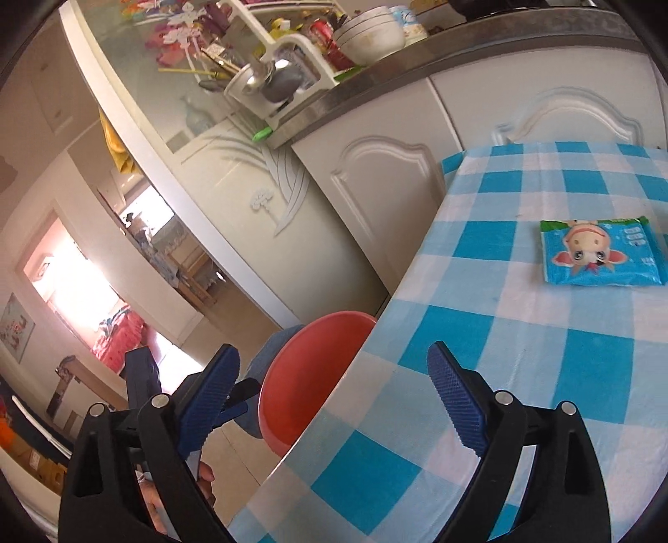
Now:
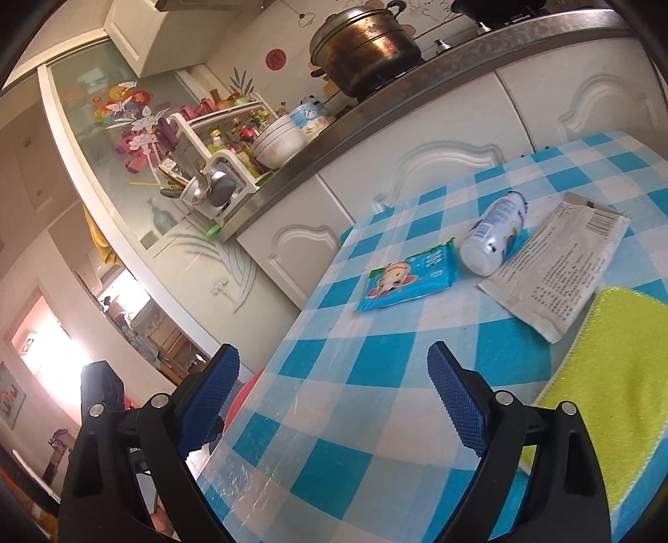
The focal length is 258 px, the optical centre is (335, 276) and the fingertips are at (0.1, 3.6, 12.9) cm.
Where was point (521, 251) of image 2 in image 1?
out of view
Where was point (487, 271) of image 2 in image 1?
out of view
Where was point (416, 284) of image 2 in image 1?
[629, 267]
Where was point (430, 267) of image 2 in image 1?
[635, 247]
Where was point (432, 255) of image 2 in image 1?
[630, 230]
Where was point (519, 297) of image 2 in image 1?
out of view
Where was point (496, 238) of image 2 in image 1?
out of view
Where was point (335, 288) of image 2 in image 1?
[473, 230]
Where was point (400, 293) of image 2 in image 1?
[613, 274]
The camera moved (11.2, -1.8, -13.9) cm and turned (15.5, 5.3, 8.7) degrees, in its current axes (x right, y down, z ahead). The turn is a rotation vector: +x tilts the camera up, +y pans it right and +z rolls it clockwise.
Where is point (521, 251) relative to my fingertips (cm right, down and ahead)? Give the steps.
In image 1: out of view, so can't triangulate
Estimated depth ≈ 17.9 cm
Right of the camera ≈ 16.0 cm
Down from the camera ≈ -2.1 cm
From the fingertips = (right, down, depth) - fingertips = (16.0, -2.1, 17.9) - (0.1, 3.6, 12.9) = (15.9, -5.7, 5.0) cm
Is that point where the fingertips would close? no
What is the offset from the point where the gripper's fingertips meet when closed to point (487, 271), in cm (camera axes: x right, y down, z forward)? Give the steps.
In image 1: out of view, so can't triangulate
Estimated depth ≈ 19.6 cm
Right of the camera ≈ 13.2 cm
Down from the camera ≈ -0.4 cm
From the fingertips = (right, down, depth) - fingertips = (13.2, -0.4, 19.6) - (0.1, 3.6, 12.9) = (13.1, -4.0, 6.7) cm
Is that point where the fingertips would close? no
